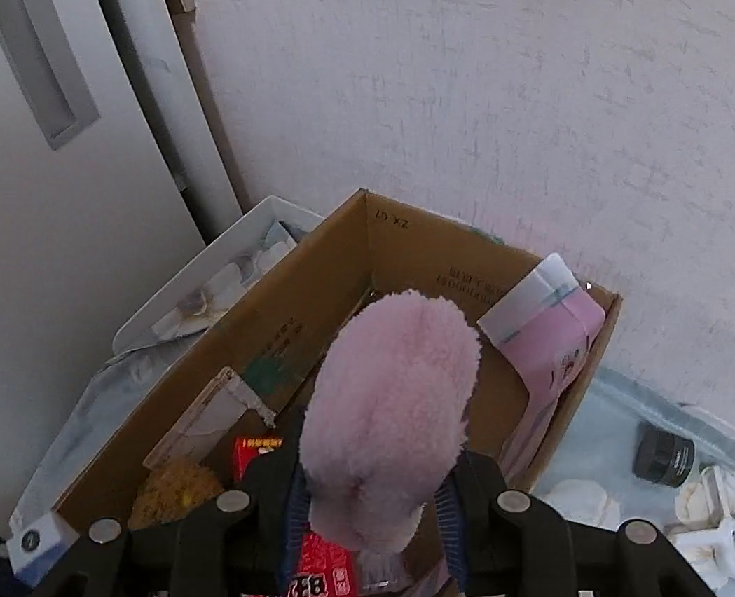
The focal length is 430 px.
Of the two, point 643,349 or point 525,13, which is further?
point 643,349

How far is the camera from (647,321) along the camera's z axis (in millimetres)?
207

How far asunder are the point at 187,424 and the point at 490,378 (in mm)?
182

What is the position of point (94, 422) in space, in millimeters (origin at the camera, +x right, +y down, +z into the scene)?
(-226, 101, 294)

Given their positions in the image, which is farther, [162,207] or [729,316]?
[162,207]

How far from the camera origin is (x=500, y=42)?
161mm

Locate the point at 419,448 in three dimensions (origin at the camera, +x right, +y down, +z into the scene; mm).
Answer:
(11, 31, 86)

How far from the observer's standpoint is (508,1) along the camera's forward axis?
0.144 metres

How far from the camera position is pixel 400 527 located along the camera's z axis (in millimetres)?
98

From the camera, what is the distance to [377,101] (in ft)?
0.751

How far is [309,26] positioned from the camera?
0.706ft

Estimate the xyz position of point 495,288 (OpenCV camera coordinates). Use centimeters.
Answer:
(7.3, -0.6, 23.9)

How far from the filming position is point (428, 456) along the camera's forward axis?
0.284 feet

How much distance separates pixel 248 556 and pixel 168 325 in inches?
11.89

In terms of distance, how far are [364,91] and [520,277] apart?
0.137 m

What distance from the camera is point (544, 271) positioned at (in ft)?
0.683

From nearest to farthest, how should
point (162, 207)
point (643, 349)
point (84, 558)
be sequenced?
point (84, 558)
point (643, 349)
point (162, 207)

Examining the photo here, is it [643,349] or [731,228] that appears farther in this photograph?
[643,349]

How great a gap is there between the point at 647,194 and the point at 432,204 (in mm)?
129

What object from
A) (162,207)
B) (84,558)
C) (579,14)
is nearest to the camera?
(84,558)

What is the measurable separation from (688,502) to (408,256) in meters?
0.275

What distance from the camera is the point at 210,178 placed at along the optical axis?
336 millimetres

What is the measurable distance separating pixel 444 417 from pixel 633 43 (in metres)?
0.157
